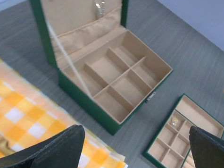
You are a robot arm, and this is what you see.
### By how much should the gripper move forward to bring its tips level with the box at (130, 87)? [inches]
Estimated 10.6 inches.

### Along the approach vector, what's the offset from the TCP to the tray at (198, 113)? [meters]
0.242 meters or so.

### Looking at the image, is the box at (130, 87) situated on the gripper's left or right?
Confirmed: left.

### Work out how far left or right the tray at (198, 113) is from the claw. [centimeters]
17.2 centimeters to the right, more or less.

